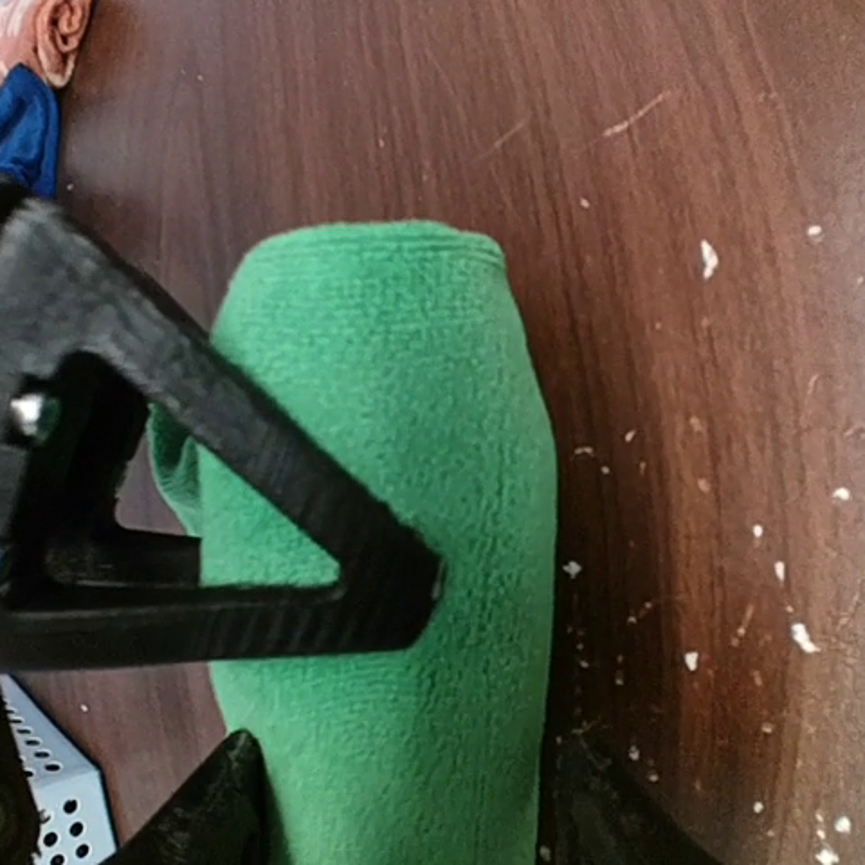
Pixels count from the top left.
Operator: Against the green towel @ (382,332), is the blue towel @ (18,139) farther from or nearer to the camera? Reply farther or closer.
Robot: farther
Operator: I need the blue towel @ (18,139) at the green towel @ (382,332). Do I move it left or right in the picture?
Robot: right
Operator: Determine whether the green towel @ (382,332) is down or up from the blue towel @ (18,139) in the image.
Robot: down
